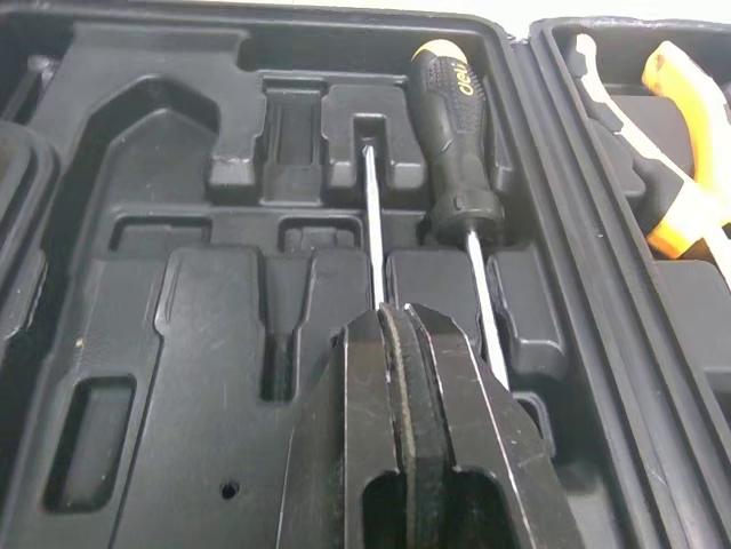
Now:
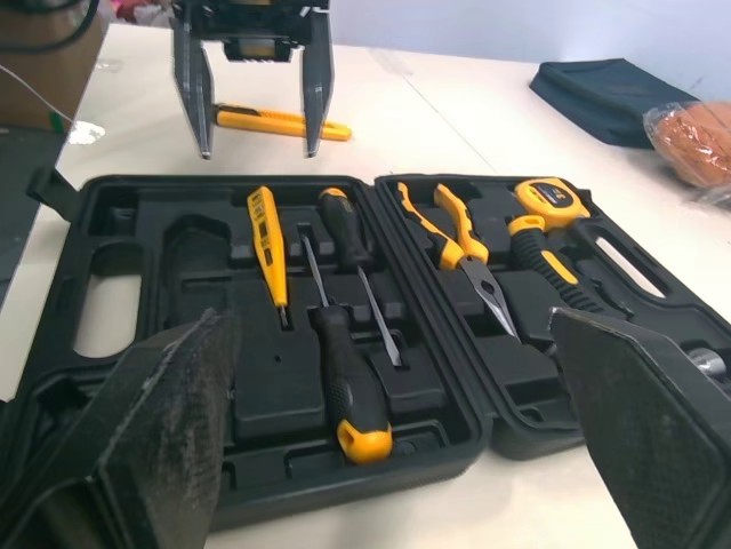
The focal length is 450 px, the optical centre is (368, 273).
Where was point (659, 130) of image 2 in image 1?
out of view
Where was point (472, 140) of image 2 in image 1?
out of view
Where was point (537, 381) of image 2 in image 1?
out of view
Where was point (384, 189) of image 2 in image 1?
[548, 47]
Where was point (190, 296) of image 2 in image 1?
[116, 262]
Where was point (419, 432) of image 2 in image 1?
out of view
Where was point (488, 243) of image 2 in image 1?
out of view
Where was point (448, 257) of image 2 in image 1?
[678, 225]
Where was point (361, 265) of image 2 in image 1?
[476, 228]
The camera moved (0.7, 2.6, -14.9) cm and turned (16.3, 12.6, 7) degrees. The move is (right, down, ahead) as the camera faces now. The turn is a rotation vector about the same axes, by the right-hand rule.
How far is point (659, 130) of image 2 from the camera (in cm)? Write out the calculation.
Same point in image 1: out of view, so can't triangulate
Estimated depth ≈ 50.3 cm
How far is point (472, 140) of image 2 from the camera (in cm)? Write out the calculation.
Same point in image 1: out of view, so can't triangulate
Estimated depth ≈ 51.5 cm
